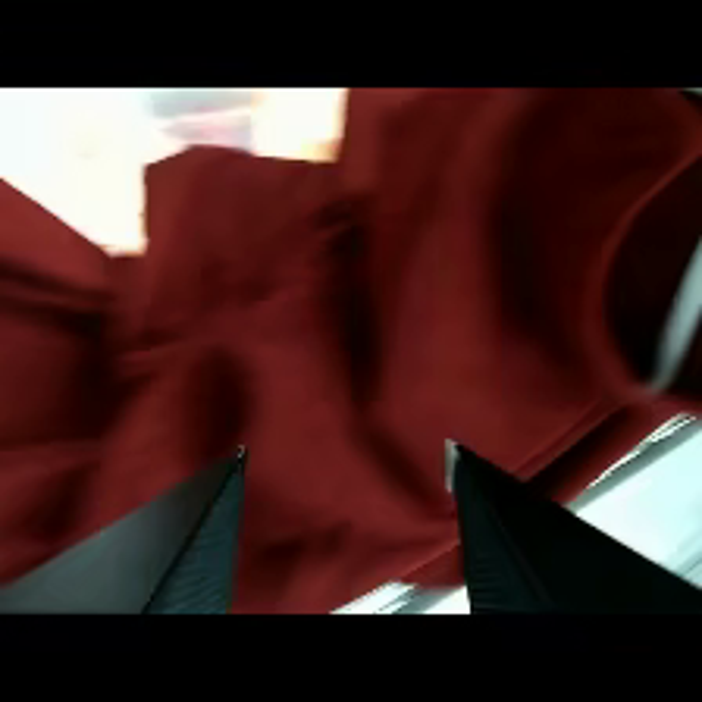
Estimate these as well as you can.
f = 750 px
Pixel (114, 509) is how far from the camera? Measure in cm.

26.3

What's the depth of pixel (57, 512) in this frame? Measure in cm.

26.9

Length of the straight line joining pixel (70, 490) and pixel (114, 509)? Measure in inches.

0.8

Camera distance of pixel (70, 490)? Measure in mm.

270

